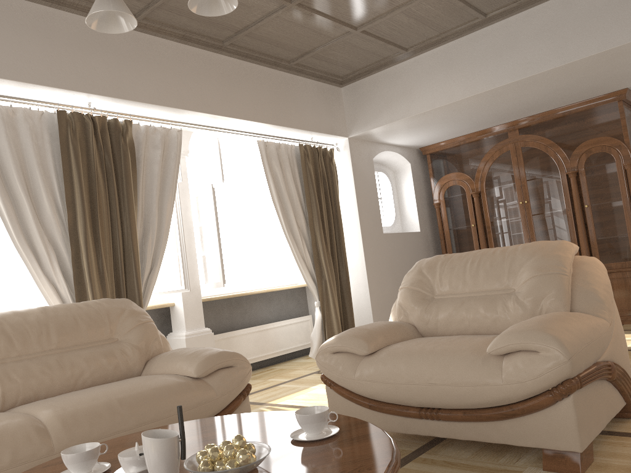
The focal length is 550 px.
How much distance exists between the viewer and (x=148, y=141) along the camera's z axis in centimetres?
426

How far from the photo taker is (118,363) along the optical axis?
9.44 ft

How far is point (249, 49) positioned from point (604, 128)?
363 cm

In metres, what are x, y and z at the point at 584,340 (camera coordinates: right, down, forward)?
(1.09, 0.42, 2.21)

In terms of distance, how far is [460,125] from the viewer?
5.99m

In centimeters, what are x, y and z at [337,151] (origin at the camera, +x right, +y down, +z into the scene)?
(24, -94, 599)

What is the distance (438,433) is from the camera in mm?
2448

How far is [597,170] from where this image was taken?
18.4ft

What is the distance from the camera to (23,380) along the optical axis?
2531 millimetres

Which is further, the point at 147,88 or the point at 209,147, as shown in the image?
the point at 209,147

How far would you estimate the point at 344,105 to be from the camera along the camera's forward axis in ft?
19.4

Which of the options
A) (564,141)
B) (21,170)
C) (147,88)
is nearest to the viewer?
(21,170)

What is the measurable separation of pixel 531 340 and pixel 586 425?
0.39m

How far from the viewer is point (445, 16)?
463 centimetres

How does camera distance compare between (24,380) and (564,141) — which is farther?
(564,141)

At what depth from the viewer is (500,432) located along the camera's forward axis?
88.9 inches

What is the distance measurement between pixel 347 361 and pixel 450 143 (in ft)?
14.8

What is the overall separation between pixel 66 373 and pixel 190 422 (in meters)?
1.00

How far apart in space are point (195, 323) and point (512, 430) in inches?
122

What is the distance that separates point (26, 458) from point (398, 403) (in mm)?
1548

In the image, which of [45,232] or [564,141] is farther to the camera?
[564,141]

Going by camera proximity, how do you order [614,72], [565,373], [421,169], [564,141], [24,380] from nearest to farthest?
[565,373]
[24,380]
[614,72]
[564,141]
[421,169]

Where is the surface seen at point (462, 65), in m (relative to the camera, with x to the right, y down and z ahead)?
(1.34, -1.56, 4.99)
